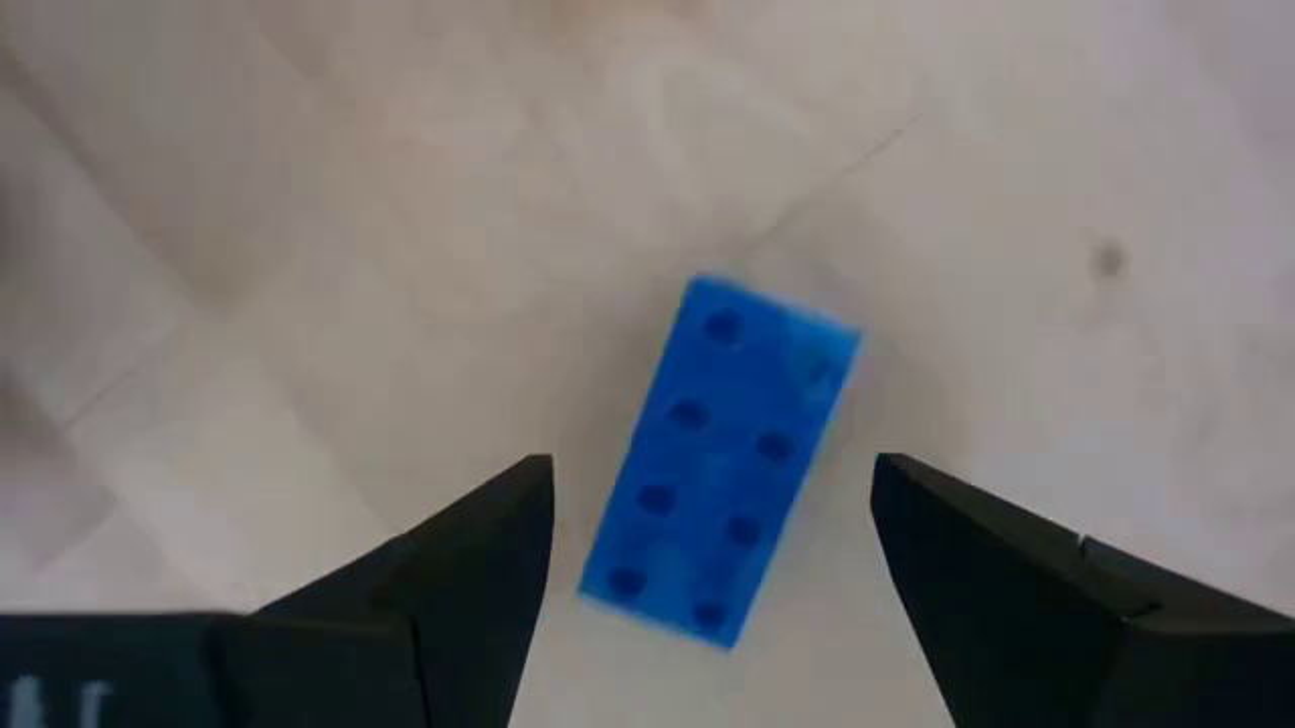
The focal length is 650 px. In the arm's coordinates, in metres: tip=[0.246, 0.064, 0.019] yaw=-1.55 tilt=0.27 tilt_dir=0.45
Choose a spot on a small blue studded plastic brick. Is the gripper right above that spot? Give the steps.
Small blue studded plastic brick: pixel (757, 356)
Going straight down, the gripper lands at: (714, 464)
Gap right in the picture: about 0.007 m
Gap up in the picture: about 0.019 m
Picture right, in the arm's axes = (cos(yaw), sin(yaw)) = (cos(-1.55), sin(-1.55)) = (0.021, -1.000)
Picture up, in the arm's axes = (-sin(yaw), cos(yaw)) = (1.000, 0.021)
Move = gap right * picture right + gap up * picture up = 0.007 * (0.021, -1.000) + 0.019 * (1.000, 0.021) = (0.019, -0.007) m
Target = tip + move = (0.246, 0.064) + (0.019, -0.007) = (0.265, 0.057) m
Distance to move = sqrt(0.019^2 + (-0.007)^2) = 0.02025 m
Lined up (within 0.02 m)? 0.02025 >= 0.02, so no
